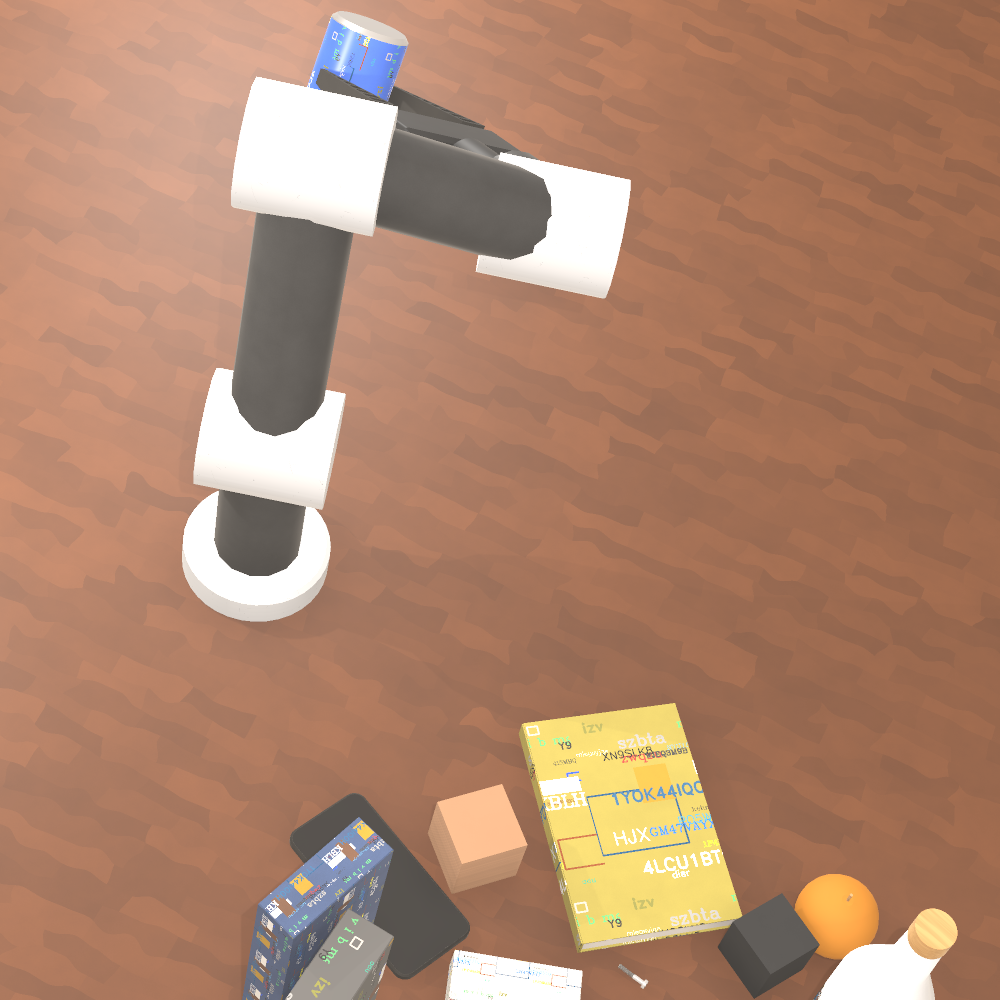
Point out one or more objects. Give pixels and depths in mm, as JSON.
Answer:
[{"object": "block", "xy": [768, 945], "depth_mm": 1700}, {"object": "book", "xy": [628, 827], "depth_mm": 1778}]

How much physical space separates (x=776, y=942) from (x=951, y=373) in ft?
2.31

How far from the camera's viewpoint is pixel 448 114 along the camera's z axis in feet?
6.22

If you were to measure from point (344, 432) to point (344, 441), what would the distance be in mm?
10

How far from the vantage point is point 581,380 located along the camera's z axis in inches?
81.53

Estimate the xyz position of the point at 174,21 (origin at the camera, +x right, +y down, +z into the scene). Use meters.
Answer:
(-0.347, -0.510, 2.264)

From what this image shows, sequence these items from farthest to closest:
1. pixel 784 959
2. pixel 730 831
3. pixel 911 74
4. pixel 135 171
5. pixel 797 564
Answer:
pixel 911 74
pixel 135 171
pixel 797 564
pixel 730 831
pixel 784 959

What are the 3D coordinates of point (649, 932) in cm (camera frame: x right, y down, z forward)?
(12.1, 35.1, 172.6)

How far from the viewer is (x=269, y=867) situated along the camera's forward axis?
172.5 centimetres

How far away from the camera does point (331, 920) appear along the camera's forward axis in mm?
1538

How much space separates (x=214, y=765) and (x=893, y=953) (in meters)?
0.59

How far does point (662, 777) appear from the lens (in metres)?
1.81

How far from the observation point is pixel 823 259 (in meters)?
2.22

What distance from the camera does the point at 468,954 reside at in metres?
1.67

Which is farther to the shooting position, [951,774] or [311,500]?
[951,774]

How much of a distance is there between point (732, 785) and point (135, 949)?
0.53 meters

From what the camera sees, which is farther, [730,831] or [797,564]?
[797,564]

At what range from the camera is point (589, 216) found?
1.67 metres
